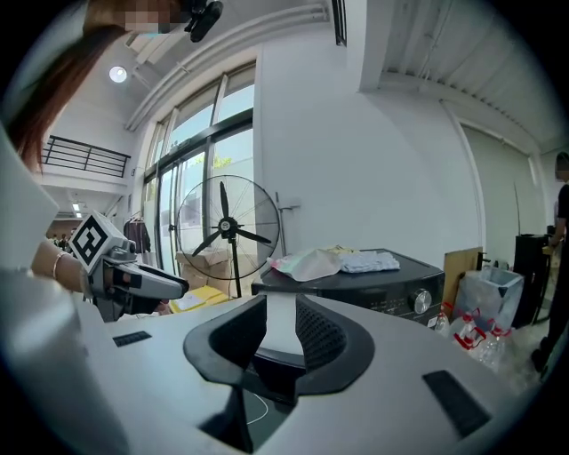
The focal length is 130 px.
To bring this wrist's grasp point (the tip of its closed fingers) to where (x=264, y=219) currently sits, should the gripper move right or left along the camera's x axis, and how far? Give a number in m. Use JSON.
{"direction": "left", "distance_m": 0.137}

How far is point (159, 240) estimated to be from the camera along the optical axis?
211.7 centimetres

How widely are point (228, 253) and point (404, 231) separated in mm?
1675

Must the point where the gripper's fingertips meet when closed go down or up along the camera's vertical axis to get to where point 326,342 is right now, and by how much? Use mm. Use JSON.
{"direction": "down", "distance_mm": 19}

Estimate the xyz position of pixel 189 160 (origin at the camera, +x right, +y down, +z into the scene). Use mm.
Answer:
(-1571, -1154, 1864)

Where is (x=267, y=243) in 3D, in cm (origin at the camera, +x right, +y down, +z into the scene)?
(-11.7, 11.3, 98.2)

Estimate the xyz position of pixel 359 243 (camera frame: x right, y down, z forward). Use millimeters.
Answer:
(584, 110, 944)

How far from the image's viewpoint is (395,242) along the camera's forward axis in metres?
0.859

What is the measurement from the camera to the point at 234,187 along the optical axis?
3.320ft

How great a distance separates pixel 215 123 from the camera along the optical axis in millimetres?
1671

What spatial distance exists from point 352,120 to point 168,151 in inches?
126.27

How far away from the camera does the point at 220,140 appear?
5.584 ft

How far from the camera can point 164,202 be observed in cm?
205.8

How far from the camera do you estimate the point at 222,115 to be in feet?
5.472

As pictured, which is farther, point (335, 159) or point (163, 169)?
point (163, 169)

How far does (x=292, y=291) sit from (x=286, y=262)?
101 millimetres

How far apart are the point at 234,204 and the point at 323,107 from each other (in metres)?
1.212

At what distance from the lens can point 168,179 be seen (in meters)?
2.020

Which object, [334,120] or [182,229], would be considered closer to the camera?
[334,120]

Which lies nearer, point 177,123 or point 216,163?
point 216,163

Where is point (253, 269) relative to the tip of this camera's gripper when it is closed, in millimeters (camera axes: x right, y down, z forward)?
(-203, 243, 829)

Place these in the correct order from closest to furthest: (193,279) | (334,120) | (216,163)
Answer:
1. (334,120)
2. (193,279)
3. (216,163)

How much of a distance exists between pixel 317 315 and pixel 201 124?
116.56 inches

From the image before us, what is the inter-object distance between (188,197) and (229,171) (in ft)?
2.809

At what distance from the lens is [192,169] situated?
183.9 cm

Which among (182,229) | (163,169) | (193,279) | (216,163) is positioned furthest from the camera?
(163,169)

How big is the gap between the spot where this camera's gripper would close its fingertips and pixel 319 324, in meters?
0.045
